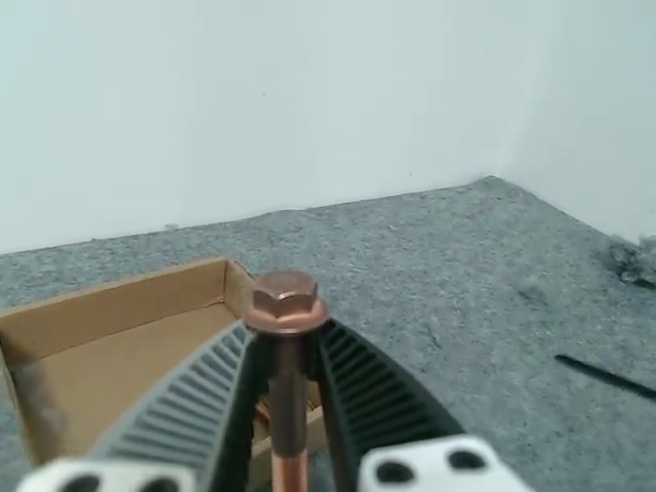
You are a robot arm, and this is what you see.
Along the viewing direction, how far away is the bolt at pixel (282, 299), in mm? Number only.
108
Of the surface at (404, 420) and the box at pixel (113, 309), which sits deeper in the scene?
box at pixel (113, 309)
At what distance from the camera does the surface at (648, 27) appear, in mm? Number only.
550
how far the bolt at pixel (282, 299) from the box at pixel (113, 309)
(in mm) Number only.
252
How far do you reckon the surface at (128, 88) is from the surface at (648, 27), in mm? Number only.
589
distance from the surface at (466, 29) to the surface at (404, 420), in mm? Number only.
562
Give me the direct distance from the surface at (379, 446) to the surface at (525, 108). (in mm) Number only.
710
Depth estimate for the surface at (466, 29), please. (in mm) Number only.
544
